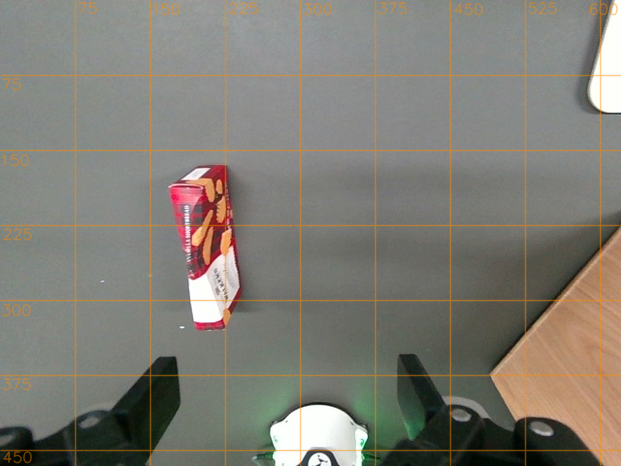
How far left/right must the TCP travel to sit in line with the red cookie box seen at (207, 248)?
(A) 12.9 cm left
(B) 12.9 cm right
(A) 12.9 cm left

